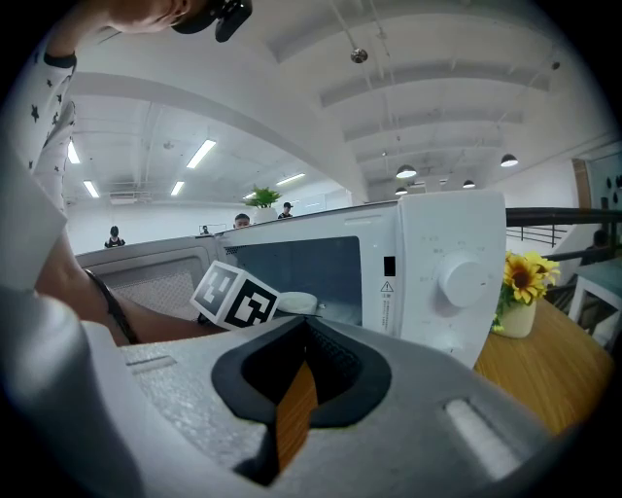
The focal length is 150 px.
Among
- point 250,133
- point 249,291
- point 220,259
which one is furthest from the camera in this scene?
point 250,133

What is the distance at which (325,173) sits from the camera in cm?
286.5

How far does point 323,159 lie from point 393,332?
9.320ft

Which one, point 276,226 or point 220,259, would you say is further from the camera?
point 220,259

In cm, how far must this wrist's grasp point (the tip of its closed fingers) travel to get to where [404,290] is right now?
9.6

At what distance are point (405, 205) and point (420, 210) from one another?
0.042ft

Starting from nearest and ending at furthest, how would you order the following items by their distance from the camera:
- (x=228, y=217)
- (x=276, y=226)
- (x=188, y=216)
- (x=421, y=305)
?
(x=421, y=305) → (x=276, y=226) → (x=188, y=216) → (x=228, y=217)

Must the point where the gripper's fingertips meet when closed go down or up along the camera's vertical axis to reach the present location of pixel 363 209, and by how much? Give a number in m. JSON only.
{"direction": "up", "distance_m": 0.093}

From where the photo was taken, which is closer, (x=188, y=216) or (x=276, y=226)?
(x=276, y=226)

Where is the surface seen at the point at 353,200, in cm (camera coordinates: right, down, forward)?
(151.1, -156.7, 479.3)

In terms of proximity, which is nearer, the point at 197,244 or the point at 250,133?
the point at 197,244

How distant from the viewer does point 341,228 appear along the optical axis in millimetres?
168

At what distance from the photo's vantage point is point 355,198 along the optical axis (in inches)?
191.67

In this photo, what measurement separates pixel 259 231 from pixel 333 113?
386.7 centimetres

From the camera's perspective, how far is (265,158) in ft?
12.44

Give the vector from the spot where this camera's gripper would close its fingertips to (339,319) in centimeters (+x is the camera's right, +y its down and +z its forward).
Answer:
(6.8, 9.3, 16.7)

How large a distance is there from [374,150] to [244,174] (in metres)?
4.29

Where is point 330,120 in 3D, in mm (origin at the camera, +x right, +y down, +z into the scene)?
(505, -2927, 2764)

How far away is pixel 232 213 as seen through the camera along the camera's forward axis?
18.758 feet

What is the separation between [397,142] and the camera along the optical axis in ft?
11.08

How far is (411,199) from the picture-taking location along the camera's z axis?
0.10 metres

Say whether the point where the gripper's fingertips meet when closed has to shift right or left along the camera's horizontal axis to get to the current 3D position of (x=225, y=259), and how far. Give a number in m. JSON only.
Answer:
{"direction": "left", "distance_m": 0.178}

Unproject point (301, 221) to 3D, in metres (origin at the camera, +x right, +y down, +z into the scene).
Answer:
(-0.010, -0.033, 0.191)

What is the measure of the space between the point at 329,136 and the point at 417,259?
3519 millimetres

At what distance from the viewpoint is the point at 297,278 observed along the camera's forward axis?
51.9 cm

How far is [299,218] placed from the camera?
192mm

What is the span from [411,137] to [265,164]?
4391mm
